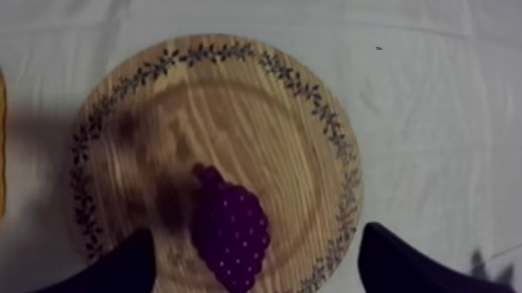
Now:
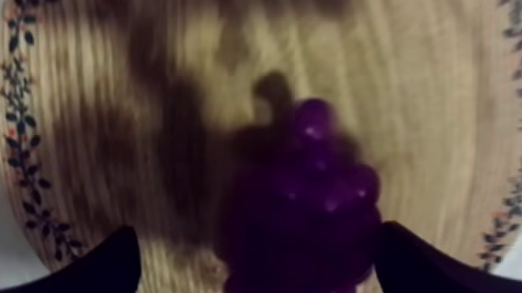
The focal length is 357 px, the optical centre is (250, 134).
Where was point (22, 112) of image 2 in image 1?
[84, 194]
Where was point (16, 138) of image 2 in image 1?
[81, 208]
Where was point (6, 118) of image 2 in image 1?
[75, 198]
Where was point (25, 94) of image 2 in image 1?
[85, 185]
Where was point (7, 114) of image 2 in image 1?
[75, 196]
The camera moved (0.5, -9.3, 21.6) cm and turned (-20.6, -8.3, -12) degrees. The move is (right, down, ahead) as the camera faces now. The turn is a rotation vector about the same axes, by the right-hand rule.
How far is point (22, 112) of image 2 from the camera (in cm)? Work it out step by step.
Same point in image 1: (84, 194)
Lens distortion: too large to triangulate
Depth by eye ≈ 18.2 cm
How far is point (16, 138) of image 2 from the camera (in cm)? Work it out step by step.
Same point in image 1: (81, 208)
Lens distortion: too large to triangulate
Depth by eye ≈ 18.5 cm
